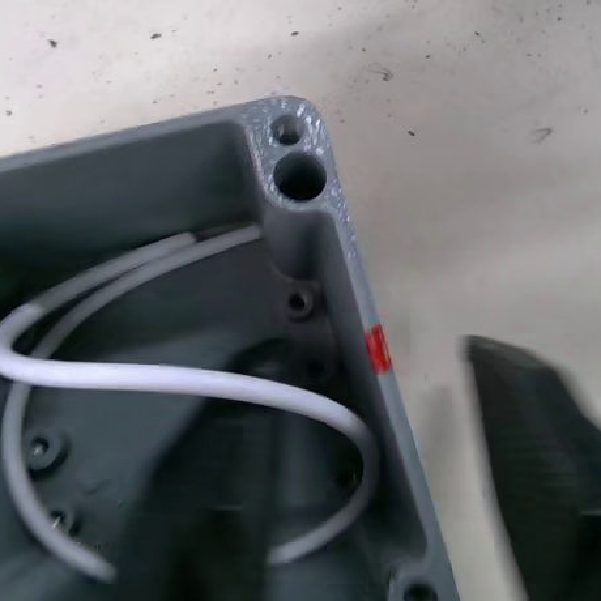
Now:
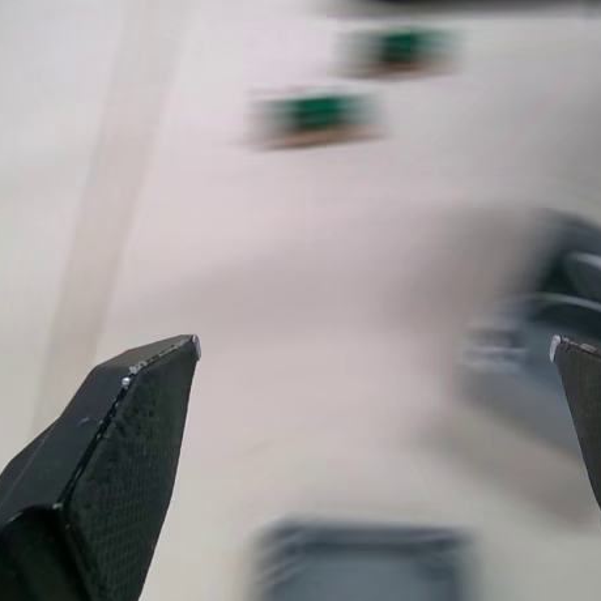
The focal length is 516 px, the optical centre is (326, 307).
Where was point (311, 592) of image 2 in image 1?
out of view
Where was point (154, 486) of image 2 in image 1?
on the gripper
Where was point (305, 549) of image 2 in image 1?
out of view
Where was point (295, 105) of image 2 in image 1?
out of view
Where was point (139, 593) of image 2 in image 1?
on the gripper
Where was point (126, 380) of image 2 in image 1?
on the gripper
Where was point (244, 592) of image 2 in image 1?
out of view
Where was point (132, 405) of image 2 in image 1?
on the gripper
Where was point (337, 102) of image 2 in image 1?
out of view
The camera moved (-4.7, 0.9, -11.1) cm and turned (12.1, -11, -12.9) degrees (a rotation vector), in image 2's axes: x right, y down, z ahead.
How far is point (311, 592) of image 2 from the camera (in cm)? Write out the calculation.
Match in image 1: out of view, so can't triangulate
Depth ~ 17.0 cm
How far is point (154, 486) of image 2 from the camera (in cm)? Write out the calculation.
Match in image 1: it moves with the camera, so can't triangulate
Depth ~ 7.7 cm
